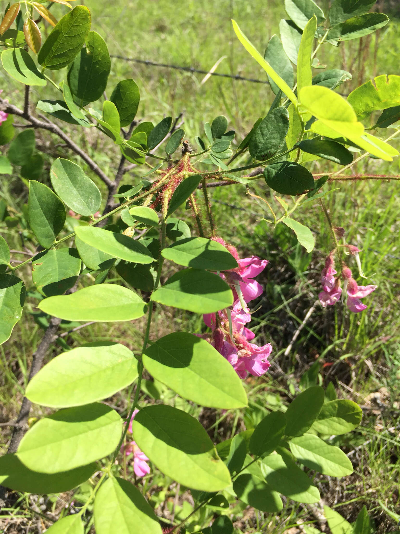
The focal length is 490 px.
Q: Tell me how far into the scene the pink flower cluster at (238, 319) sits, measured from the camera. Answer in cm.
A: 24.9
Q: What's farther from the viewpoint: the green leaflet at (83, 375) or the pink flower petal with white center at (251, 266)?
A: pink flower petal with white center
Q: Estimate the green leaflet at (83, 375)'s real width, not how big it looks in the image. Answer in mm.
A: 20
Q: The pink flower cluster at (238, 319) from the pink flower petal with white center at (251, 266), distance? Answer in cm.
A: 2.8
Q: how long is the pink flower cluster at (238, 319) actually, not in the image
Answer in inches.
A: 2.6
